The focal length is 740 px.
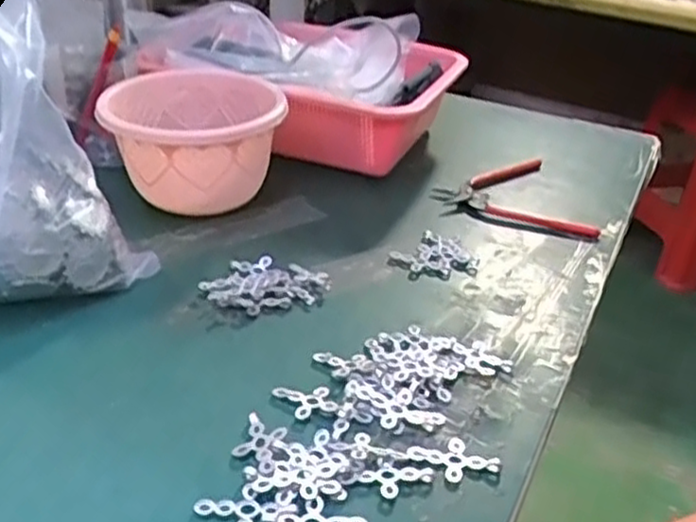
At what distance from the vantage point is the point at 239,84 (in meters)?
0.658

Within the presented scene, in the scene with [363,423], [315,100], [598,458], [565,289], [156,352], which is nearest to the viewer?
[363,423]

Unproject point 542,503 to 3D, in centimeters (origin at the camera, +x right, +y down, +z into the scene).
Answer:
(33.3, 41.5, 125.4)

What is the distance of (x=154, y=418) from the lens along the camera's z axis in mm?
420

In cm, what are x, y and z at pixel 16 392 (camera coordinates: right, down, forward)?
(-18.7, 7.4, 42.6)

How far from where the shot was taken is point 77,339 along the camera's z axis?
0.472 m

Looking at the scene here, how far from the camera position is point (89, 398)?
0.428m

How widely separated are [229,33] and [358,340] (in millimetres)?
383

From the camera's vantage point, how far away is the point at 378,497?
14.77 inches

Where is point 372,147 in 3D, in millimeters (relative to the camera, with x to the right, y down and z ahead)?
(21, -101, 654)

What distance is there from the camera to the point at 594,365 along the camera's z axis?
1612 mm

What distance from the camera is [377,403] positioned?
1.400 feet

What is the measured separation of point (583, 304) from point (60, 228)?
0.367 metres

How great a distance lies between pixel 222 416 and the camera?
423mm

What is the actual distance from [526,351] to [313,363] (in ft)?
0.456

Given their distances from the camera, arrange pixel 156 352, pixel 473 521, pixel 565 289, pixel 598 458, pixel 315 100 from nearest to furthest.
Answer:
pixel 473 521 → pixel 156 352 → pixel 565 289 → pixel 315 100 → pixel 598 458

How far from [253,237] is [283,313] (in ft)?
0.337

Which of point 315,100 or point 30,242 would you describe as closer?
point 30,242

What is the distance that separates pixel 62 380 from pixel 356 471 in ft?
0.598

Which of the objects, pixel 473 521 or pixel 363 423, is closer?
pixel 473 521

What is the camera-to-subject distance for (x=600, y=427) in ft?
4.876

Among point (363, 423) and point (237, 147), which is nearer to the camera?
point (363, 423)

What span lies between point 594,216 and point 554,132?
179mm
